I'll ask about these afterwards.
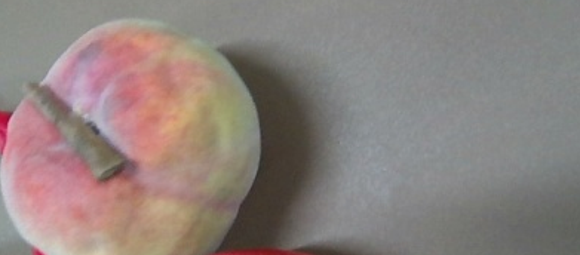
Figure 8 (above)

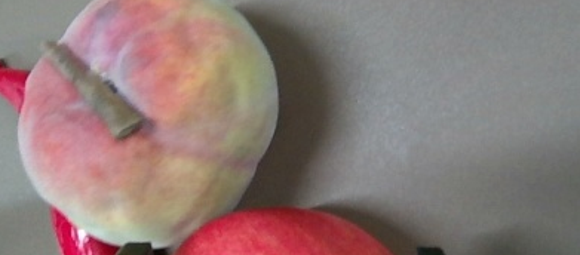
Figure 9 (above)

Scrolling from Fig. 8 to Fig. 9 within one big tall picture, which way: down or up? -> Down.
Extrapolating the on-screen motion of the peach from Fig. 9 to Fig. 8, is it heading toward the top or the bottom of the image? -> The bottom.
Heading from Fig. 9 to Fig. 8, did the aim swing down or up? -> Up.
